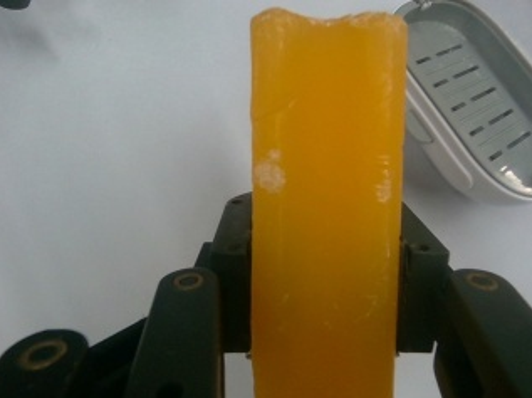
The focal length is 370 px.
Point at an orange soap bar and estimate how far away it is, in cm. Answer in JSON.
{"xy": [328, 62], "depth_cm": 7.0}
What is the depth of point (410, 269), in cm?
7.6
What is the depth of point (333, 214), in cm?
7.3
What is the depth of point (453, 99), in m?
0.200
